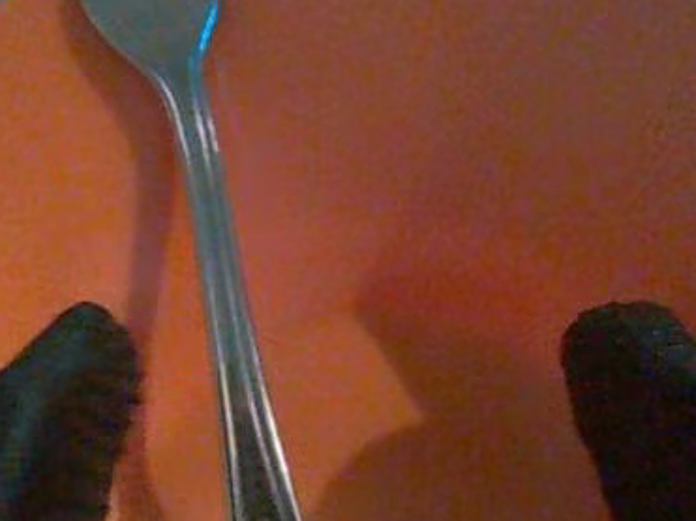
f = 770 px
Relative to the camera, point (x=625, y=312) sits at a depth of 0.093 m.
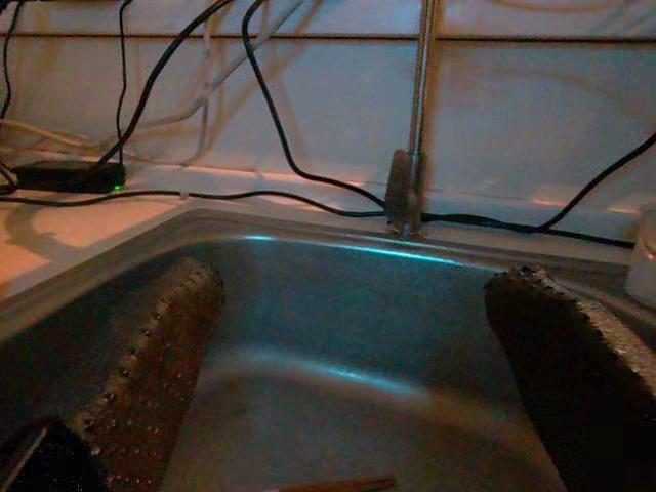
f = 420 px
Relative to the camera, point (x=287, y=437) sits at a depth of 0.400 m.
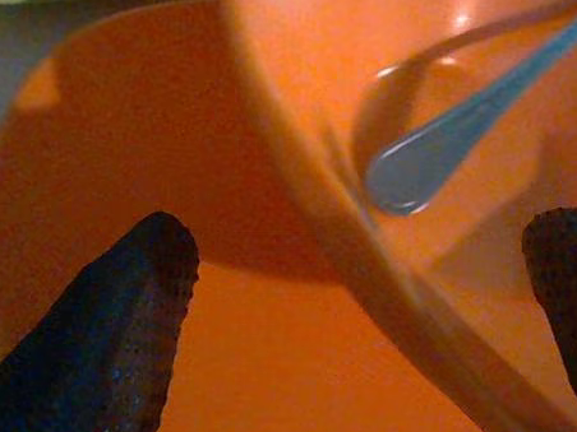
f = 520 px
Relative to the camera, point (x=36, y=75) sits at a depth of 0.124 m.
